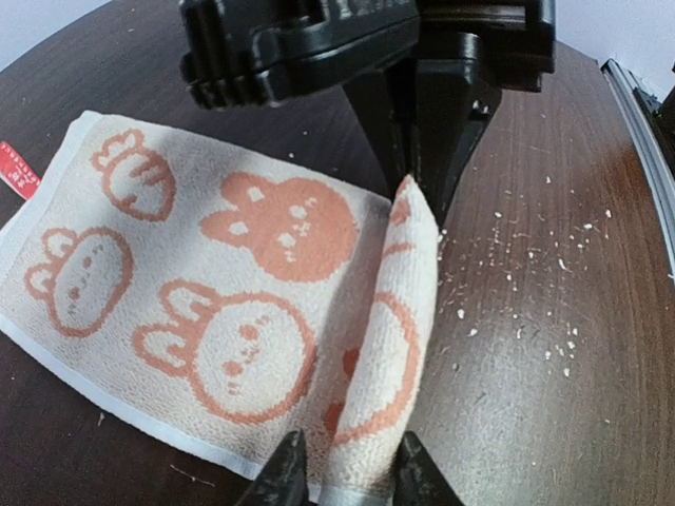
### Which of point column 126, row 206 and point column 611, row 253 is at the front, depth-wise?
The nearer to the camera, of point column 126, row 206 and point column 611, row 253, is point column 126, row 206.

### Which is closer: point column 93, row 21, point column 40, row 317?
Between point column 93, row 21 and point column 40, row 317, the lens is nearest to point column 40, row 317.

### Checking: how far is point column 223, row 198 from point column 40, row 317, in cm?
The segment joining point column 223, row 198 and point column 40, row 317 has a length of 9.9cm.

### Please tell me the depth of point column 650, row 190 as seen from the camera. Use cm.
Relative to the camera, point column 650, row 190 sits at a depth of 23.1cm.

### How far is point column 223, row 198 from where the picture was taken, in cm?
The depth at point column 223, row 198 is 15.1cm.

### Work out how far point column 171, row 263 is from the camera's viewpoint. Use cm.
The z-distance from the camera to point column 171, row 263 is 13.5cm.

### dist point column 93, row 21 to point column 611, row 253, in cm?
As the crow flies, point column 93, row 21 to point column 611, row 253 is 59.2cm.

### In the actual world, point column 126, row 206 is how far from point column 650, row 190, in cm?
In the real scene, point column 126, row 206 and point column 650, row 190 are separated by 38.6cm, point to point.

